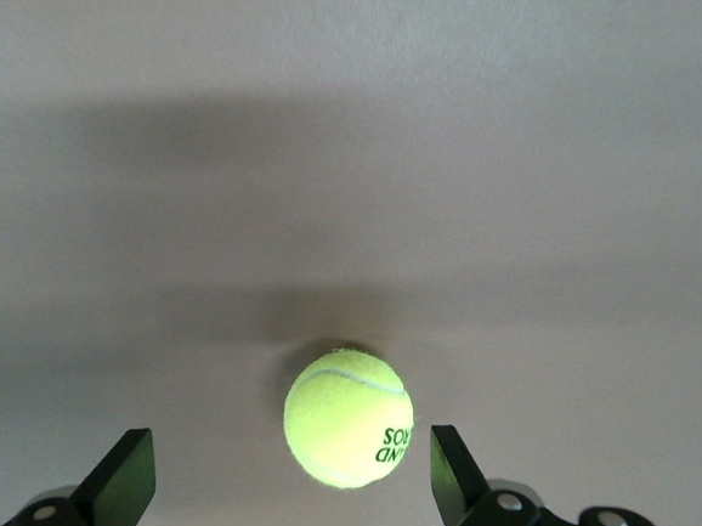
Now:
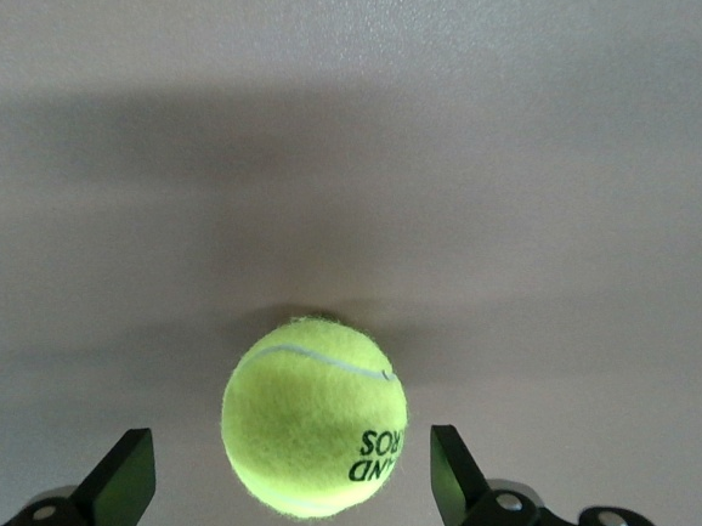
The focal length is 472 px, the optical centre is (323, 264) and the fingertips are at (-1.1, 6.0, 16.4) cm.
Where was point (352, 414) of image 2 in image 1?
[378, 417]
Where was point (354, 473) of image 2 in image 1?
[378, 456]
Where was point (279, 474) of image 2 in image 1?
[327, 457]
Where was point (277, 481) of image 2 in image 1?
[324, 462]
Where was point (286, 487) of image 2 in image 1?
[330, 466]
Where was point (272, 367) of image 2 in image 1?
[324, 385]
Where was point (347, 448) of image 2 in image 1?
[374, 440]
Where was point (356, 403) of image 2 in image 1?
[380, 410]
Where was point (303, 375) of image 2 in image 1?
[345, 391]
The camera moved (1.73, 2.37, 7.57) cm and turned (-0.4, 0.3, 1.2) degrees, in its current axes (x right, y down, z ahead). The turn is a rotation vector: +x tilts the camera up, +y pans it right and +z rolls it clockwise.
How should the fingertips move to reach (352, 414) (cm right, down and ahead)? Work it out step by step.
Same point in image 1: (378, 417)
Lens distortion: small
Without the rotation = (378, 417) rotated by (0.4, -0.3, -1.2) degrees = (379, 412)
Parallax in x = 379 - 352 = 27 px
Pixels from centre = 379 - 323 = 56 px
Depth = (focal length × move right - pixels from centre × move ahead) / parallax = (472 × 1.73 - 56 × 7.57) / 27 = (816.56 - 423.92) / 27 = 392.64 / 27 = 14.5 cm
Right of the camera = (x - centre x) × depth / focal length = (352 - 323) × 14.5 / 472 = 0.9 cm
Down from the camera = (y - centre y) × depth / focal length = (414 - 264) × 14.5 / 472 = 4.6 cm
From the fingertips = (right, down, depth) - fingertips = (0.9, 4.6, 14.5) - (-1.1, 6.0, 16.4) = (2.0, -1.4, -1.9) cm
Would the fingertips close on that exact spot? maybe
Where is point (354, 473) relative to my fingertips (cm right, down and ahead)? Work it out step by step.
Same point in image 1: (378, 456)
Lens distortion: small
Without the rotation = (378, 456) rotated by (0.4, -0.3, -1.2) degrees = (379, 451)
Parallax in x = 379 - 354 = 25 px
Pixels from centre = 379 - 323 = 56 px
Depth = (focal length × move right - pixels from centre × move ahead) / parallax = (472 × 1.73 - 56 × 7.57) / 25 = (816.56 - 423.92) / 25 = 392.64 / 25 = 15.7 cm
Right of the camera = (x - centre x) × depth / focal length = (354 - 323) × 15.7 / 472 = 1.0 cm
Down from the camera = (y - centre y) × depth / focal length = (473 - 264) × 15.7 / 472 = 7.0 cm
From the fingertips = (right, down, depth) - fingertips = (1.0, 7.0, 15.7) - (-1.1, 6.0, 16.4) = (2.1, 1.0, -0.7) cm
Would the fingertips close on that exact spot? maybe
